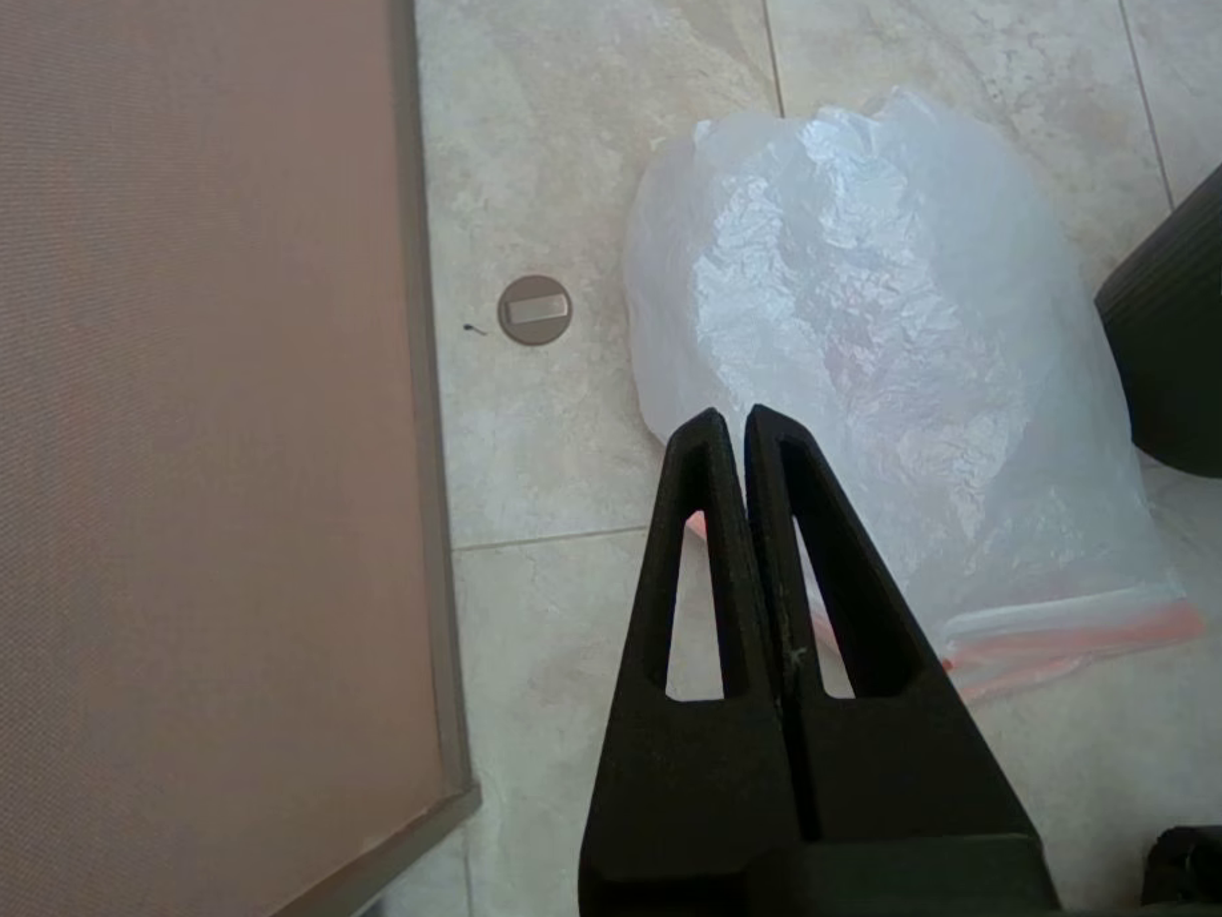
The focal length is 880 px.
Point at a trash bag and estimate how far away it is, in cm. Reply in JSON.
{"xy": [857, 296], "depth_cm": 53.9}
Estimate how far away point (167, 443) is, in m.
0.339
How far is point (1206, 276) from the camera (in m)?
0.524
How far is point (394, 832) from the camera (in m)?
0.490
